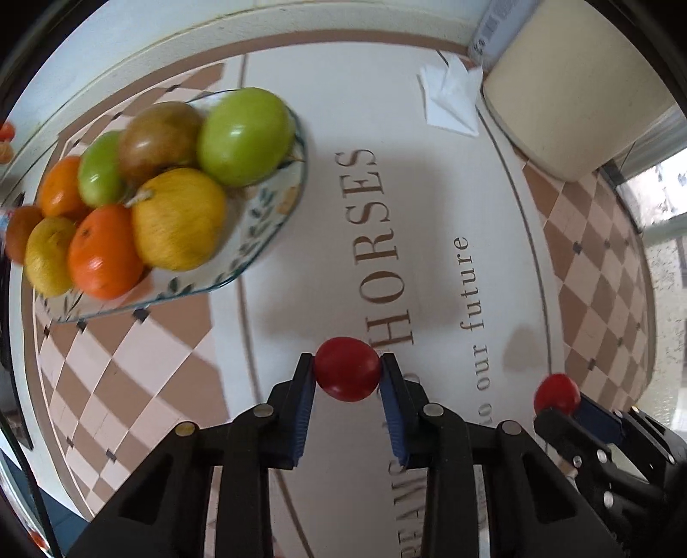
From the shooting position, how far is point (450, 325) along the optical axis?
0.538 feet

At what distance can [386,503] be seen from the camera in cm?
14.5

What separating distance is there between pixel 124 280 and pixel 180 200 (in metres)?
0.066

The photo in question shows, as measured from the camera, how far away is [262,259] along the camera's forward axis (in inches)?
6.26

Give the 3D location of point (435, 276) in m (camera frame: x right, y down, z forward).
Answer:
(0.059, -0.010, 0.167)

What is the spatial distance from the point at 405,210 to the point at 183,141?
0.150m

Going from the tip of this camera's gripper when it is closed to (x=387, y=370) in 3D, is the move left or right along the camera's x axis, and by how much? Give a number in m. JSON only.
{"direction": "right", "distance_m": 0.018}

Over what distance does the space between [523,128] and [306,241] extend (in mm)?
224

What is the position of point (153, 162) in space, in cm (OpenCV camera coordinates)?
(-11.1, -7.5, 10.8)

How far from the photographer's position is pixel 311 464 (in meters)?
0.145

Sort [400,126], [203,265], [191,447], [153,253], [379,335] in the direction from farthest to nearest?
[400,126] > [379,335] > [203,265] > [153,253] > [191,447]

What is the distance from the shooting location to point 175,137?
0.107m

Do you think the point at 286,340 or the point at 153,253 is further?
the point at 286,340

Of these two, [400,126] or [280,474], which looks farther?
[400,126]

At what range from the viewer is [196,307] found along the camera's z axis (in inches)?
5.98

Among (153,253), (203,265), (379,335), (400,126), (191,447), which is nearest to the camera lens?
(191,447)

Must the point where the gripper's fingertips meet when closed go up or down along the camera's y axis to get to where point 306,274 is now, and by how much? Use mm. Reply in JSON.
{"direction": "up", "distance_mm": 45}

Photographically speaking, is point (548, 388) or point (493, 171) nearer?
point (548, 388)

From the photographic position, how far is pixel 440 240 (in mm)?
170

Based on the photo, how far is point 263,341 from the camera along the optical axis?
153 mm

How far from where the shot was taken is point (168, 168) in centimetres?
11.6

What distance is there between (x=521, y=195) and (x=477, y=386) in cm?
16.5

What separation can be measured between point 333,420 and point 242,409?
59mm

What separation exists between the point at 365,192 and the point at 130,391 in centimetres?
22.9

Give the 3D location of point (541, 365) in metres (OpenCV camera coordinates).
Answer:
(0.162, 0.061, 0.167)

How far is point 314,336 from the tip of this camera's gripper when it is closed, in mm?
33

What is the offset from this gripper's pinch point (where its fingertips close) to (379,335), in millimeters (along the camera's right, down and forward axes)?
(21, -8, 29)
